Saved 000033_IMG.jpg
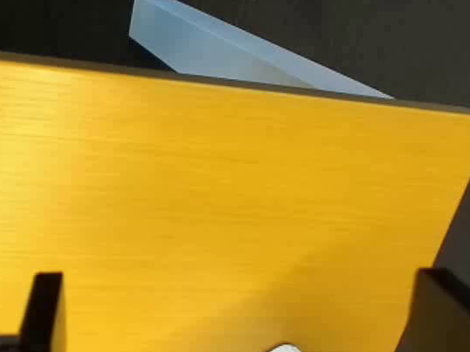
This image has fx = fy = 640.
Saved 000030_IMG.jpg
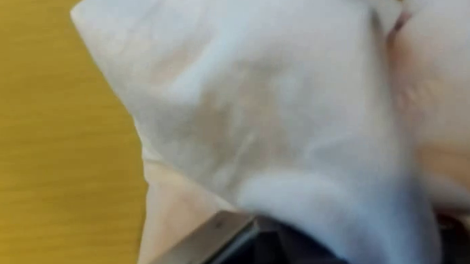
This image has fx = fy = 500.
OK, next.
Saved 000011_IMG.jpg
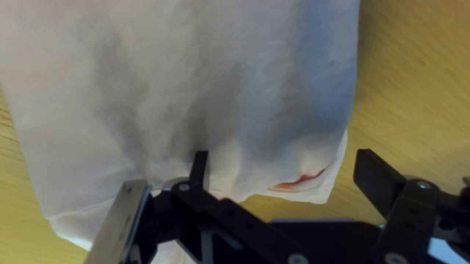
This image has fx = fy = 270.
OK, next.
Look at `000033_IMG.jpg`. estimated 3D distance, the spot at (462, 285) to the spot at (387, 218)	15.5 inches
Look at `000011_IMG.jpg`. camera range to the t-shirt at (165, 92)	6.1 inches
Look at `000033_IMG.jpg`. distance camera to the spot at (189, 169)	18.0 inches
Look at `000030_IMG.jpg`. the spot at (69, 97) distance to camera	8.7 inches
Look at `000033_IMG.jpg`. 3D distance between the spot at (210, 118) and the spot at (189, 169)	1.5 inches
